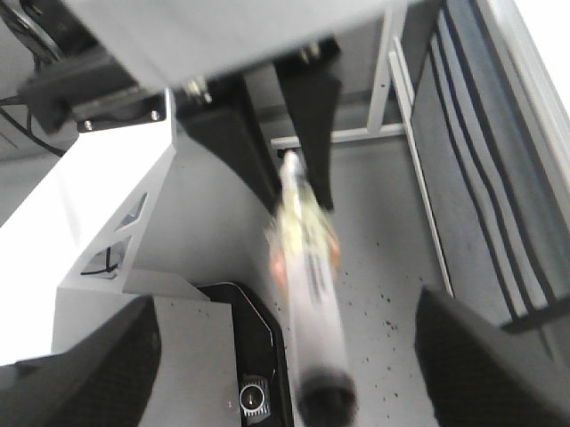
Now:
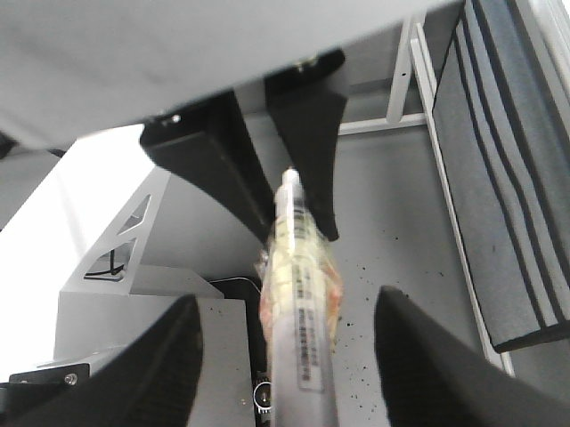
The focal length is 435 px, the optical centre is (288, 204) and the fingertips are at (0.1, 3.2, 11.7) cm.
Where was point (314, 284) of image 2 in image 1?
[319, 239]
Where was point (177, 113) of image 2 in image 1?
[210, 93]
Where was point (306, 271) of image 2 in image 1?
[312, 229]
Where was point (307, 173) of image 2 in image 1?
[310, 149]
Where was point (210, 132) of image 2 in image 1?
[234, 107]
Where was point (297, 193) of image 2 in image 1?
[299, 169]
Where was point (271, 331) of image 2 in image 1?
[285, 272]
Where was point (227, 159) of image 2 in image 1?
[246, 132]
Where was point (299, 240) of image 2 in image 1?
[304, 205]
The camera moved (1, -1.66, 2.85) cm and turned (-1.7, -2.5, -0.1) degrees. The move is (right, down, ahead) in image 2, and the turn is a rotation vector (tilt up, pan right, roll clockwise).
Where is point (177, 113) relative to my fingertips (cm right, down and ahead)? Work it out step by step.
In image 1: (210, 93)
Lens distortion: small
Without the rotation = (210, 93) rotated by (1.7, 2.5, 0.1) degrees = (229, 80)
Disparity in x = 229 − 177 = 52 px
Pixels from centre = 229 − 288 = -59 px
Depth = (focal length × move right − pixels from centre × move ahead) ÷ disparity = (435 × 1 − (-59) × 2.85) ÷ 52 = (435 − (-168.15)) ÷ 52 = 603.15 ÷ 52 = 11.6 cm
Right of the camera = (x − centre x) × depth ÷ focal length = (177 − 288) × 11.6 ÷ 435 = -3.0 cm
Down from the camera = (y − centre y) × depth ÷ focal length = (113 − 204) × 11.6 ÷ 435 = -2.4 cm
From the fingertips = (right, down, depth) − fingertips = (-3.0, -2.4, 11.6) − (0.1, 3.2, 11.7) = (-3.1, -5.6, -0.1) cm
Between the fingers? no
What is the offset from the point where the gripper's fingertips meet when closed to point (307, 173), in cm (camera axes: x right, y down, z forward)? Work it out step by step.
In image 1: (310, 149)
Lens distortion: small
Without the rotation = (310, 149) rotated by (1.7, 2.5, 0.1) degrees = (329, 136)
Disparity in y = 136 − 173 = -37 px
Pixels from centre = 136 − 204 = -68 px
Depth = (focal length × move down − pixels from centre × move ahead) ÷ disparity = (435 × (-1.66) − (-68) × 2.85) ÷ (-37) = (-722.1 − (-193.8)) ÷ (-37) = -528.3 ÷ (-37) = 14.3 cm
Right of the camera = (x − centre x) × depth ÷ focal length = (307 − 288) × 14.3 ÷ 435 = 0.6 cm
Down from the camera = (y − centre y) × depth ÷ focal length = (173 − 204) × 14.3 ÷ 435 = -1.0 cm
From the fingertips = (right, down, depth) − fingertips = (0.6, -1.0, 14.3) − (0.1, 3.2, 11.7) = (0.5, -4.2, 2.6) cm
Between the fingers? no
